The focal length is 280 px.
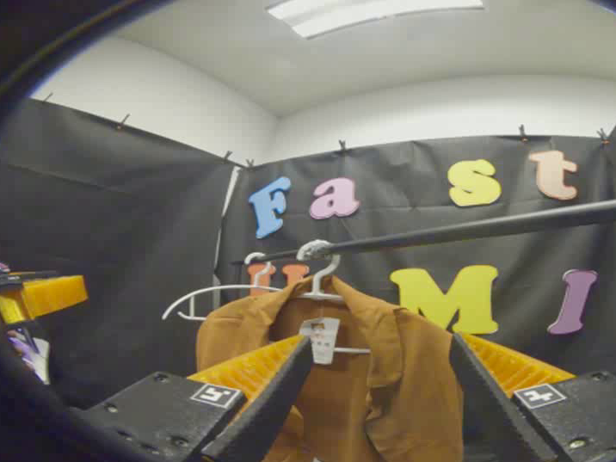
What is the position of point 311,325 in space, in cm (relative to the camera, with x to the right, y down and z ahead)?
(-0.1, 14.4, 35.3)

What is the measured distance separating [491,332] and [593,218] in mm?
786

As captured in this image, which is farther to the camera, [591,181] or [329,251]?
[591,181]

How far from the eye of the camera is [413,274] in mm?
865

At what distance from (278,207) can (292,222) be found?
11.9 centimetres

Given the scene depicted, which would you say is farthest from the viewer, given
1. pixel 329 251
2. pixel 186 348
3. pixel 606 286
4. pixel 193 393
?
pixel 186 348

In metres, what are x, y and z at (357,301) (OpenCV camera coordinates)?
(0.059, 0.100, 0.326)

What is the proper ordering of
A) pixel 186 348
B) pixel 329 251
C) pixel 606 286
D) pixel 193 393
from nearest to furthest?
pixel 193 393, pixel 329 251, pixel 606 286, pixel 186 348

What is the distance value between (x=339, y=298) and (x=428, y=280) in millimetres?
609

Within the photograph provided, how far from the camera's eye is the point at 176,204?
1.14 m

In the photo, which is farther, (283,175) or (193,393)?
(283,175)

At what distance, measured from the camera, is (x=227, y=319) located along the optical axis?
1.196 ft

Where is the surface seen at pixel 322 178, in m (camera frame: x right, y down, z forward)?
(0.054, -0.255, 1.160)

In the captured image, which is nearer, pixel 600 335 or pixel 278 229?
pixel 600 335

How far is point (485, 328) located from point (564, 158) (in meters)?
0.85

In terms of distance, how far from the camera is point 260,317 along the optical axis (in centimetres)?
33.7

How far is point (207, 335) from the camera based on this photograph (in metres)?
0.36

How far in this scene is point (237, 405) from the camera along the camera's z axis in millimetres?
73

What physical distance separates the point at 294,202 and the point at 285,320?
0.89 m

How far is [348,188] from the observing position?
1054 mm

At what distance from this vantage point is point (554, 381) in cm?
5.4

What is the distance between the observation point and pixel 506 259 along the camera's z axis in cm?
70.2

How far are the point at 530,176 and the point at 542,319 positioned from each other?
60.0cm
